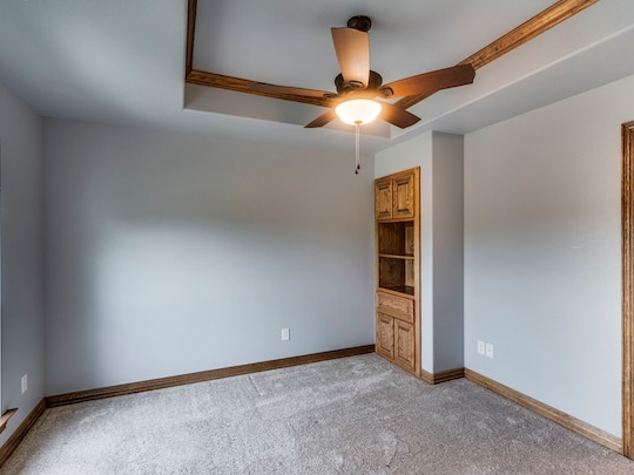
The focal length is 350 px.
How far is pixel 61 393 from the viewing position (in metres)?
2.92

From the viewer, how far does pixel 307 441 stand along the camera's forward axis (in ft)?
7.65

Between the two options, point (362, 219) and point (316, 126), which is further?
point (362, 219)

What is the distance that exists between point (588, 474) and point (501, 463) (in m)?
0.45

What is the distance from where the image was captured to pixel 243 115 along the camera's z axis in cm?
286

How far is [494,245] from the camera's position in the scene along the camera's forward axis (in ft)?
9.84

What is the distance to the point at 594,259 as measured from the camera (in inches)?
88.8

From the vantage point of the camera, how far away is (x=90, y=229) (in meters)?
3.00

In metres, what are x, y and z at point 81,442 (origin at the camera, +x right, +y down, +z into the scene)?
(-1.53, 1.34, 2.38)

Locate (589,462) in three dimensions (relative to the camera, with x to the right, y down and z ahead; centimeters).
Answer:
(161, 133, 203)

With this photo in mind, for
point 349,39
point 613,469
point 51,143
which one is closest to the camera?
point 349,39

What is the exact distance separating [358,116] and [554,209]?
1666 millimetres

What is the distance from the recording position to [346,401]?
113 inches

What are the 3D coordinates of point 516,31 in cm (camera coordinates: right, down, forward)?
(116, -120, 199)

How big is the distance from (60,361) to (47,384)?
0.18 meters

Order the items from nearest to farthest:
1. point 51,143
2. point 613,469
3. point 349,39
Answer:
point 349,39 → point 613,469 → point 51,143

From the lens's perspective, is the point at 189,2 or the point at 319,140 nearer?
the point at 189,2

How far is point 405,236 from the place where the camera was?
4131 millimetres

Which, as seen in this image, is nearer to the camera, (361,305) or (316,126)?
(316,126)

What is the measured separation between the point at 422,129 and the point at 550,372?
86.3 inches

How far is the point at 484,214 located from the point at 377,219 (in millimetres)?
1193

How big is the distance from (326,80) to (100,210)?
7.06 ft

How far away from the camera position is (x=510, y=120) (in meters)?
2.81
